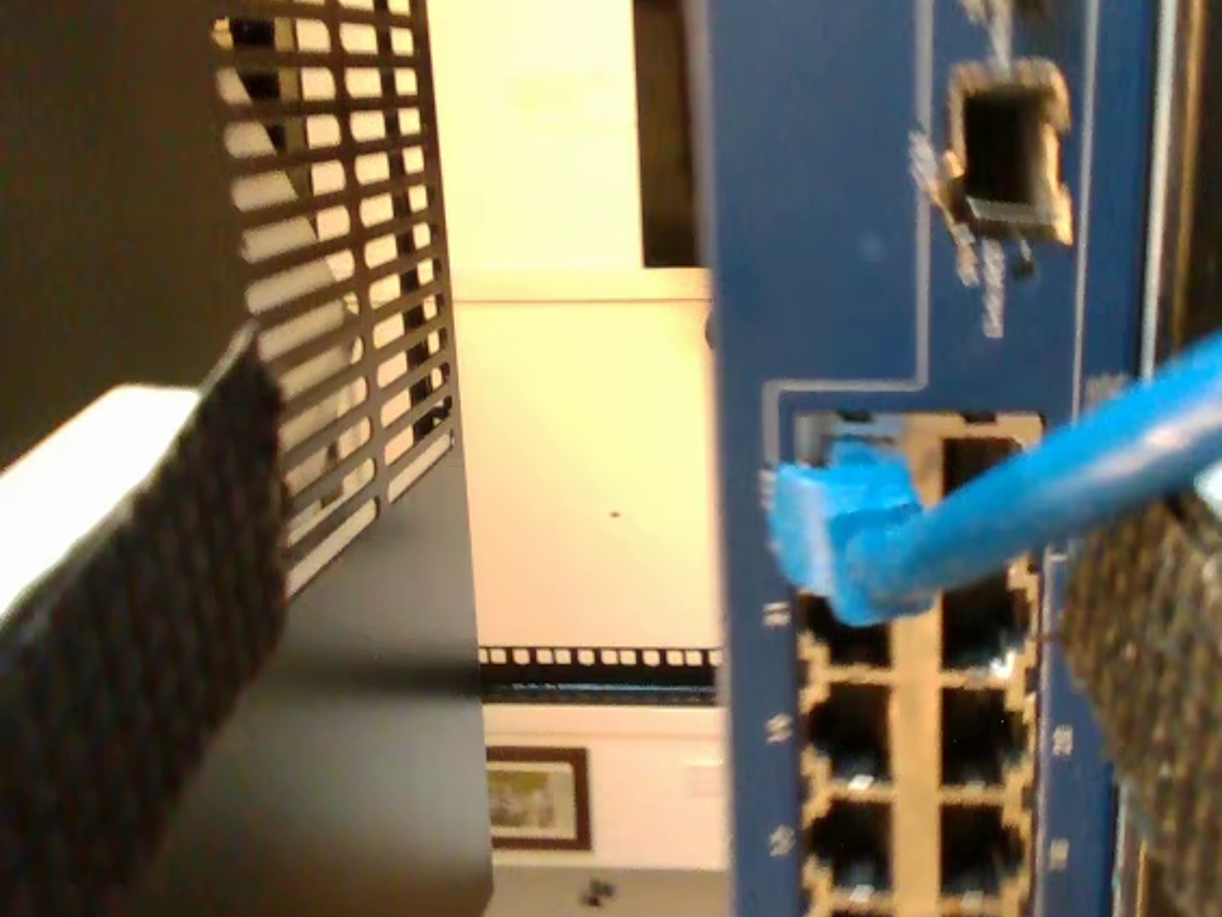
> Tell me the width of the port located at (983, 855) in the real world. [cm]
1.2 centimetres
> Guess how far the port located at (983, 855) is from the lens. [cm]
20.6 centimetres
